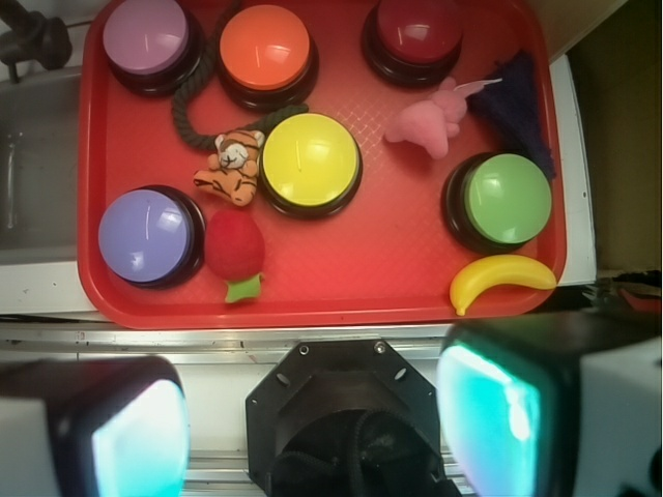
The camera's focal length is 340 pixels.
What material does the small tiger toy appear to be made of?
Plush fabric

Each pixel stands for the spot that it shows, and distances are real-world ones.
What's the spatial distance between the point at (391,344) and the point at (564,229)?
~18.1 centimetres

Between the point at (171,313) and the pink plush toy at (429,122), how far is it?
~25.8 centimetres

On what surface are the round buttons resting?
They are resting on a red tray.

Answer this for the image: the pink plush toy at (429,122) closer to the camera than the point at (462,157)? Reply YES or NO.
YES

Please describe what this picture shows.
The picture shows several coloured dome-shaped buttons with black bases, along with soft toys, a dark rope, a dark blue cloth and a yellow banana, arranged on a red tray above the dark parts of a gripper.

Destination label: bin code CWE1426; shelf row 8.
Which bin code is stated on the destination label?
CWE1426

